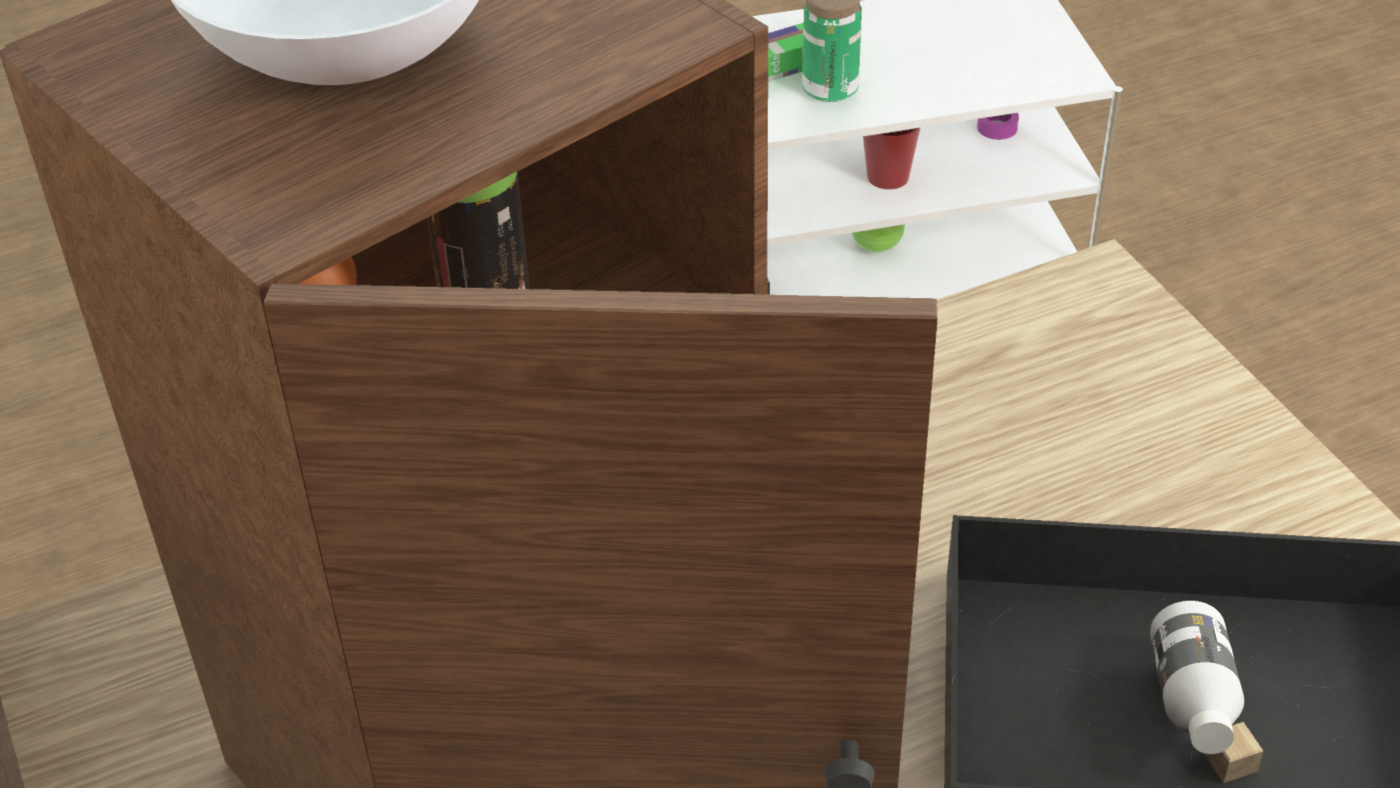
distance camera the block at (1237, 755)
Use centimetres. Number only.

142

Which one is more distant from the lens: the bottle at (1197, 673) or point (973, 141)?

point (973, 141)

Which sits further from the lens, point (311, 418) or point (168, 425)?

point (168, 425)

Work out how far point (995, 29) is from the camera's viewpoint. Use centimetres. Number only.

237

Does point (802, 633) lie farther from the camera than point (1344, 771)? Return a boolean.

false

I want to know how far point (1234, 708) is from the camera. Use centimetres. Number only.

141

